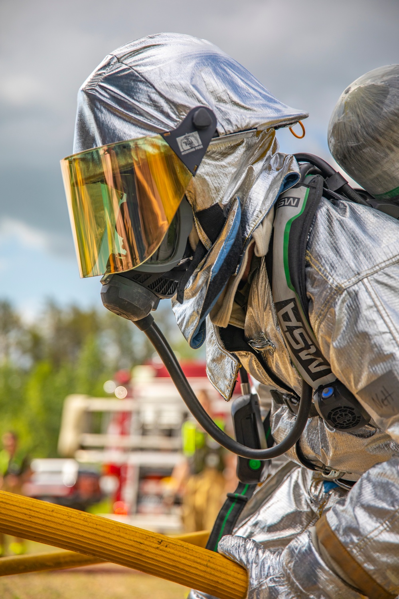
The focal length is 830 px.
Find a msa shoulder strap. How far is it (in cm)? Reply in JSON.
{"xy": [297, 306], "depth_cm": 109.9}
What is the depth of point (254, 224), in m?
1.14
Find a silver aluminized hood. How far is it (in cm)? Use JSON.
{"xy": [229, 158], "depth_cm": 119.1}
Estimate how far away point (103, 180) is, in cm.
117.9
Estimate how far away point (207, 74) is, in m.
1.19
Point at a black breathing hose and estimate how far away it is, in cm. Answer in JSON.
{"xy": [201, 411], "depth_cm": 133.9}
